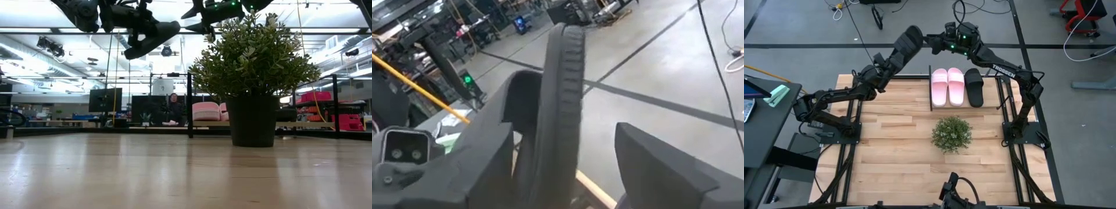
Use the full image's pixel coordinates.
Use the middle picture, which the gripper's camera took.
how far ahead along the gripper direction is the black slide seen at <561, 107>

About 1.8 cm

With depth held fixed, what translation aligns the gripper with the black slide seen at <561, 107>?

Left: 0.2 cm; up: 0.1 cm

